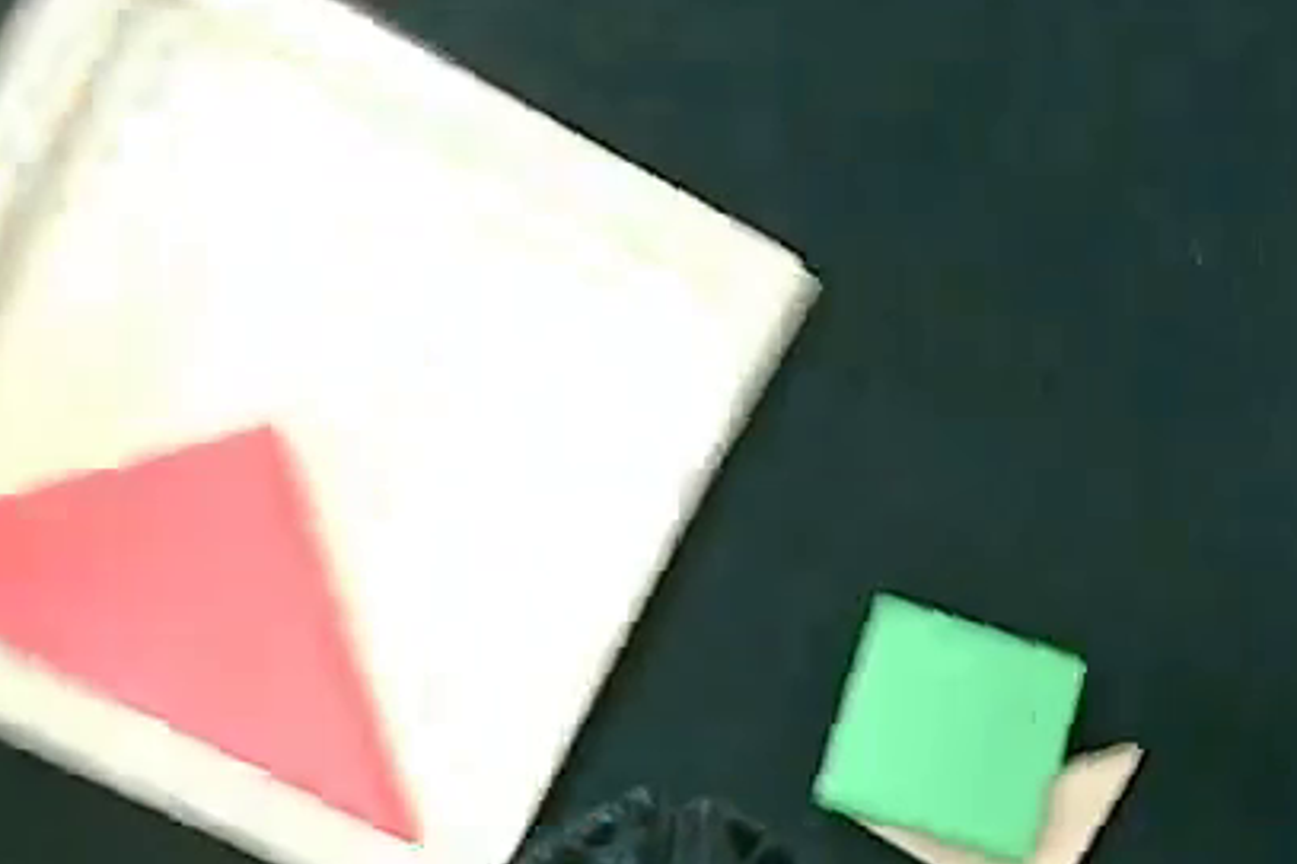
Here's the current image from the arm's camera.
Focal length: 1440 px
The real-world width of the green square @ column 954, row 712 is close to 37 mm.
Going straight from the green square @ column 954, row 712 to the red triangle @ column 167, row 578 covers 121 mm.
